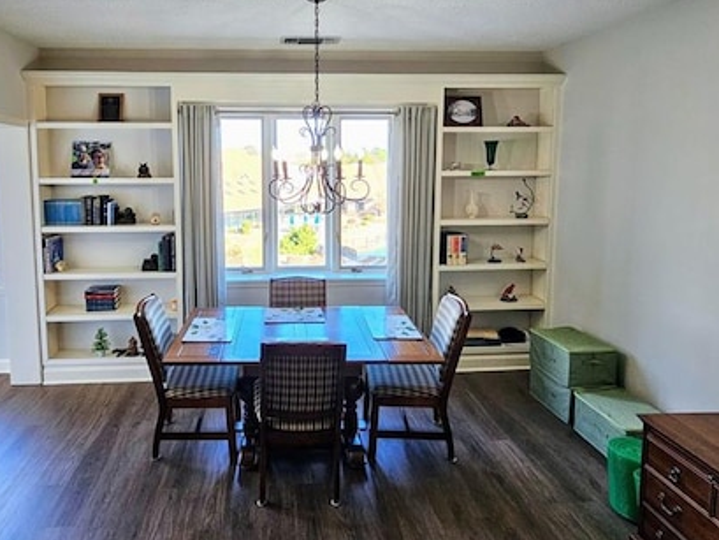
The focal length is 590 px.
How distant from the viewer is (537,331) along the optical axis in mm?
4742

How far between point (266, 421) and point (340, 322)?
1.08 m

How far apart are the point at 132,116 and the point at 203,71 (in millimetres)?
716

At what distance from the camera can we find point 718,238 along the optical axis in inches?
135

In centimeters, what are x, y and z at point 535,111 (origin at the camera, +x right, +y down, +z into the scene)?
(153, -140, 543)

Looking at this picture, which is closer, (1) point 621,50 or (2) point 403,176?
(1) point 621,50

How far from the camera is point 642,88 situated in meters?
4.03

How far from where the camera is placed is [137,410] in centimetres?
424

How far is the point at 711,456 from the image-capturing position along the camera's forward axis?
240 cm

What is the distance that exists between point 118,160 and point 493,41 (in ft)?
10.4

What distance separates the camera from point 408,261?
513 centimetres

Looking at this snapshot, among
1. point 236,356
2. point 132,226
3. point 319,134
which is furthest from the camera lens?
point 132,226

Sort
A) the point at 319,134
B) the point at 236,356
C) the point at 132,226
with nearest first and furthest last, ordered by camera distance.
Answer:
the point at 236,356 → the point at 319,134 → the point at 132,226

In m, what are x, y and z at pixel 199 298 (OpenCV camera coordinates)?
(-1.34, 0.23, 4.81)

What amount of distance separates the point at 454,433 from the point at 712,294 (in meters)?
1.72

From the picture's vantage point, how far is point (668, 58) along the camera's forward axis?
3.76 meters

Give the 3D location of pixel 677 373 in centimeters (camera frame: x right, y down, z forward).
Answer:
(186, 61, 379)

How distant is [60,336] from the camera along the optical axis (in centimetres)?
491

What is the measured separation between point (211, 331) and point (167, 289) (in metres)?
1.51

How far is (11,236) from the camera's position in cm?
441

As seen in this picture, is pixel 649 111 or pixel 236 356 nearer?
pixel 236 356

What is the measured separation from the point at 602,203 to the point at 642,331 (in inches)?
39.1

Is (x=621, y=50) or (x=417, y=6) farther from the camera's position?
(x=621, y=50)
